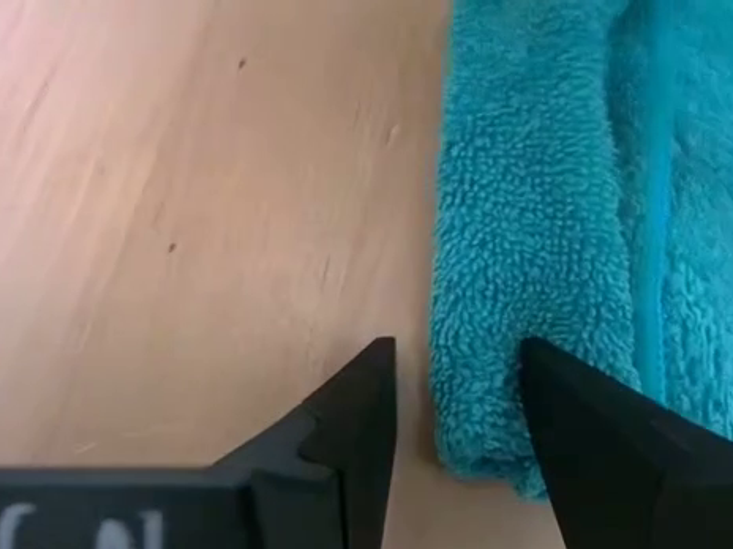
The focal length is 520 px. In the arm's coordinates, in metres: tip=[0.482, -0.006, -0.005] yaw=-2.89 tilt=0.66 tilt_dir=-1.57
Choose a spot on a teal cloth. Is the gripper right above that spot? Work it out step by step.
Teal cloth: at (675, 164)
Spot straight below the gripper: (456, 372)
Offset right in the picture ≈ 0.059 m
Offset up in the picture ≈ 0.054 m
Picture right, in the arm's axes = (cos(yaw), sin(yaw)) = (cos(-2.89), sin(-2.89)) = (-0.969, -0.249)
Picture up, in the arm's axes = (-sin(yaw), cos(yaw)) = (0.249, -0.969)
Move = offset right · picture right + offset up · picture up = 0.059 · (-0.969, -0.249) + 0.054 · (0.249, -0.969) = (-0.044, -0.067) m
Goal = tip + move = (0.482, -0.006) + (-0.044, -0.067) = (0.438, -0.073) m
Length of the move = √((-0.044)² + (-0.067)²) = 0.080 m
Lined up (within 0.02 m)? 0.080 ≥ 0.02, so no
